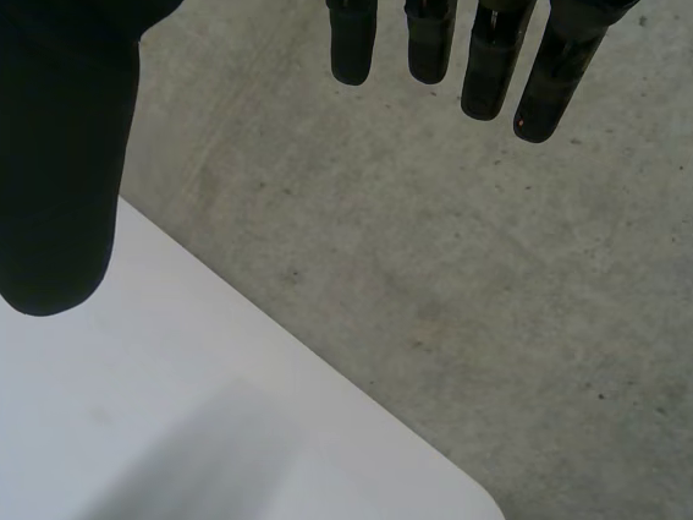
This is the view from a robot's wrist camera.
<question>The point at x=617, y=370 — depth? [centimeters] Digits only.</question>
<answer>64.3</answer>
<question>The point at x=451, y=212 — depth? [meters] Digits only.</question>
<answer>0.646</answer>
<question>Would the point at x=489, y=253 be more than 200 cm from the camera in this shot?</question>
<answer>no</answer>
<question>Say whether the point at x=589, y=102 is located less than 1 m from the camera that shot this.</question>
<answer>yes</answer>
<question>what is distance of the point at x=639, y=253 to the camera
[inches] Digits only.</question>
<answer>24.1</answer>
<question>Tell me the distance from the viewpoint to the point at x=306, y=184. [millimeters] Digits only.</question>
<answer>676</answer>
